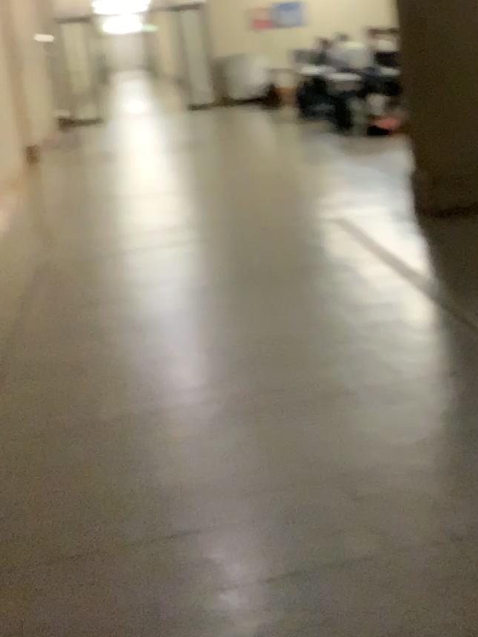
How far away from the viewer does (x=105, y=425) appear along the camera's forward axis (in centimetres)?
462

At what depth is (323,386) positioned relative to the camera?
474cm

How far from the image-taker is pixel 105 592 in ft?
10.8

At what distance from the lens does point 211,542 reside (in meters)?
3.49
